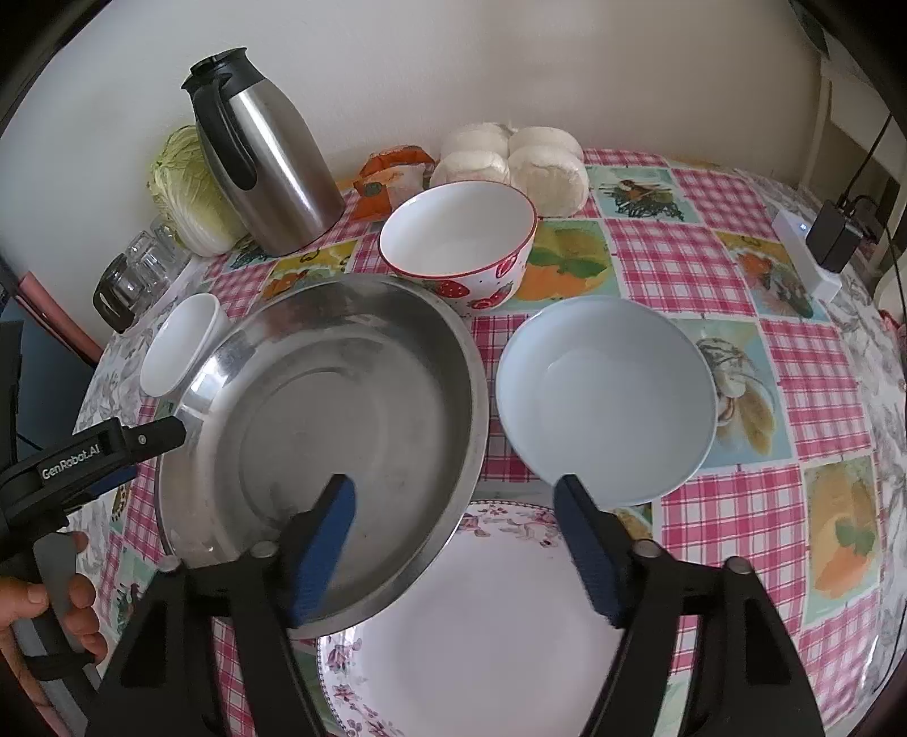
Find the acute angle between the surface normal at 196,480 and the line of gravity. 41 deg.
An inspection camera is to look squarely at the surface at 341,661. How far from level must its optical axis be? 38 deg.
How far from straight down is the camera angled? 33 deg.
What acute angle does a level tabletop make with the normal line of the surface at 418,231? 55 deg.
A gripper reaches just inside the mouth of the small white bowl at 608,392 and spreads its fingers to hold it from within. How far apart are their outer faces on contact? 10.3cm.
